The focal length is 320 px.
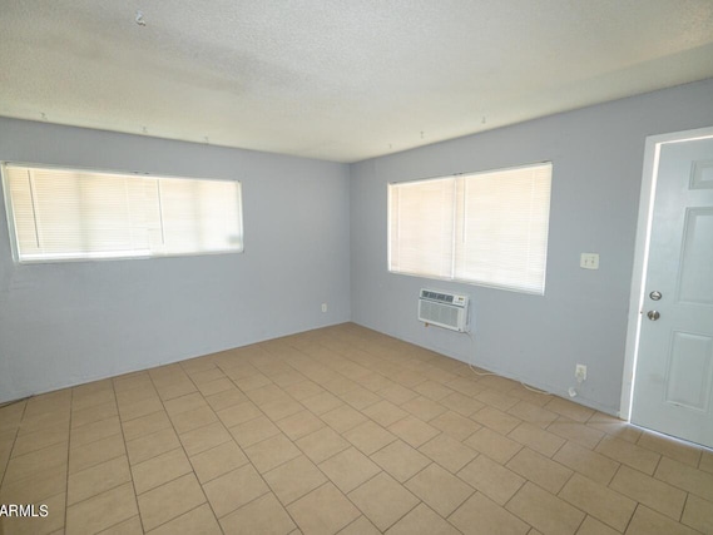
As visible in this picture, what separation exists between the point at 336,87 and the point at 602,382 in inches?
121

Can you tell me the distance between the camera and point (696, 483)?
191 centimetres

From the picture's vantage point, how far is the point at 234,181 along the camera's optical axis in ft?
13.0

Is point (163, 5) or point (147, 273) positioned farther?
point (147, 273)

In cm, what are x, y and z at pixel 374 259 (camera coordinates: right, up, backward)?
(26, 11, -473)

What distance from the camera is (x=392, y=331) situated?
4515mm

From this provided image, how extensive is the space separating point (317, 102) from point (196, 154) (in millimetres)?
1959

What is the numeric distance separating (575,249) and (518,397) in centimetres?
139

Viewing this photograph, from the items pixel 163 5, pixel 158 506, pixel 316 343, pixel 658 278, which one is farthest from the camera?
pixel 316 343

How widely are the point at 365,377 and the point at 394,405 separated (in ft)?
1.86

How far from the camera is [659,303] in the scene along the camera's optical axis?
2335 mm

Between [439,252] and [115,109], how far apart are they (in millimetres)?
3352

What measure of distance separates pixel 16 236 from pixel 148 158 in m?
1.29

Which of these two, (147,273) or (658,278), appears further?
(147,273)

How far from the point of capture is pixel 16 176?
285 centimetres

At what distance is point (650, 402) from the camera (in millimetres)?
2404

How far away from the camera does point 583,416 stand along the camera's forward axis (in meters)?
2.58

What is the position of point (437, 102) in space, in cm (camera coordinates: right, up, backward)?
(62, 126, -245)

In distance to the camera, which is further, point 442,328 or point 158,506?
point 442,328

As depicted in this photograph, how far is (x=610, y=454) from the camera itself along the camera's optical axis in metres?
2.16

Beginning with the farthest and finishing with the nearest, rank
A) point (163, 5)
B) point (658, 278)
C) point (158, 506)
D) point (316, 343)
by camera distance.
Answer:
point (316, 343)
point (658, 278)
point (158, 506)
point (163, 5)

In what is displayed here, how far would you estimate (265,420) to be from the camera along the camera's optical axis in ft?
8.58

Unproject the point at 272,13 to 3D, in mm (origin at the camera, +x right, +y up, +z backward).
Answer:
(-370, 1121, -1427)
